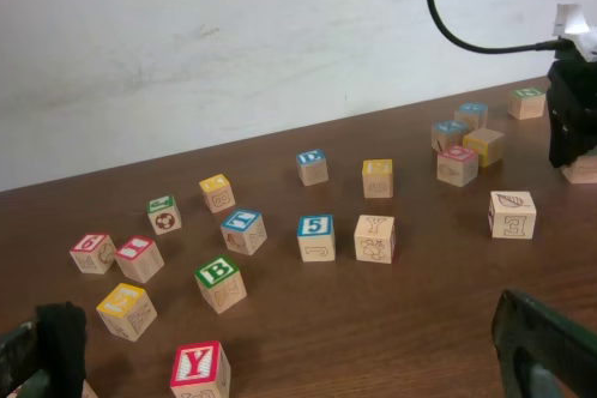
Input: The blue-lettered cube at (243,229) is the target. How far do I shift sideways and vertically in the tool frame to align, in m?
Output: left by 0.031 m, down by 0.128 m
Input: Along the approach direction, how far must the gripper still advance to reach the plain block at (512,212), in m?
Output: 0.202 m
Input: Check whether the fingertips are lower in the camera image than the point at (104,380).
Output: no
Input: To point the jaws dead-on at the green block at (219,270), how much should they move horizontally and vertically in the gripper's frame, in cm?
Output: left by 4.8 cm, down by 13.6 cm
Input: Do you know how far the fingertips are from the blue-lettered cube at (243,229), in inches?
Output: 10.7 in
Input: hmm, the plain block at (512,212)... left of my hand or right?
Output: right
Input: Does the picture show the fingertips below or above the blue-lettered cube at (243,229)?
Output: below
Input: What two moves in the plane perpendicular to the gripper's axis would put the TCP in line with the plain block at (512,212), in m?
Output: right by 0.192 m, down by 0.089 m
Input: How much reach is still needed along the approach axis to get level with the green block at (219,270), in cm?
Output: 18.8 cm
